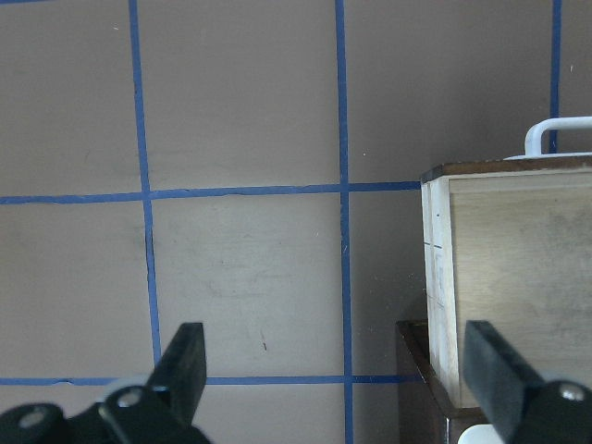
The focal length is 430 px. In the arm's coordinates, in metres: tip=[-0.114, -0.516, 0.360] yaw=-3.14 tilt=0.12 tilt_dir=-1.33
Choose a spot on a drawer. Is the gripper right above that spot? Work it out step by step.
Drawer: at (509, 278)
Where the gripper would land: (328, 225)
Gap right in the image ~ 0.160 m
Gap up in the image ~ -0.036 m
Image right, in the arm's axes = (cos(yaw), sin(yaw)) = (cos(-3.14), sin(-3.14)) = (-1.000, -0.002)
Image up, in the arm's axes = (-sin(yaw), cos(yaw)) = (0.002, -1.000)
Move = gap right * image right + gap up * image up = 0.160 * (-1.000, -0.002) + (-0.036) * (0.002, -1.000) = (-0.160, 0.036) m
New position = tip + move = (-0.114, -0.516) + (-0.160, 0.036) = (-0.274, -0.480) m
Distance to move = sqrt((-0.160)**2 + 0.036**2) = 0.164 m
Lined up (within 0.02 m)? 0.164 >= 0.02, so no
